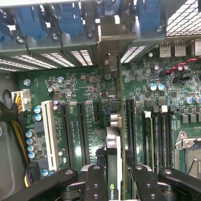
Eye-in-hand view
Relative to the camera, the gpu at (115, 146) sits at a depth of 124 millimetres.
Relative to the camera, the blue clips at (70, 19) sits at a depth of 85 millimetres.
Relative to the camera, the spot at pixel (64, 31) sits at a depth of 91 millimetres.
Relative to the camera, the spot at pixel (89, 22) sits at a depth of 96 millimetres.
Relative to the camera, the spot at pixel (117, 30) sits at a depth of 97 millimetres.
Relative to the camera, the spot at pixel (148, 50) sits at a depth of 131 millimetres.
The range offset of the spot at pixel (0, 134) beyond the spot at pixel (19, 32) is 72 millimetres.
